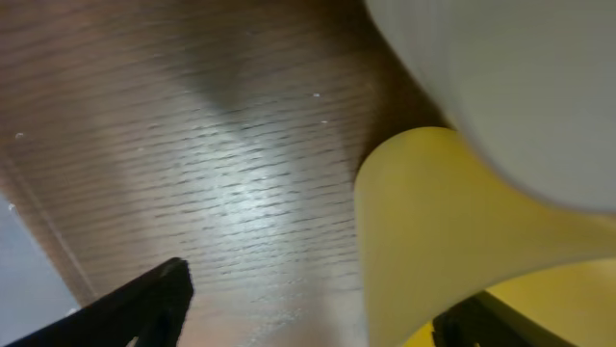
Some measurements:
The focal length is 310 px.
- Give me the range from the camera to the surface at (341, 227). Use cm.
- 15.4 centimeters.
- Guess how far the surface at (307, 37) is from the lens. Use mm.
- 110 millimeters.
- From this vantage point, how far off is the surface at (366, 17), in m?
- 0.108 meters.
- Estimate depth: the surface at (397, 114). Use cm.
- 12.6 centimeters.
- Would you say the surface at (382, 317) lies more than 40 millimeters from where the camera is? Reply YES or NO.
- YES.
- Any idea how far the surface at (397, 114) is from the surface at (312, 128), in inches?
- 1.4 inches.
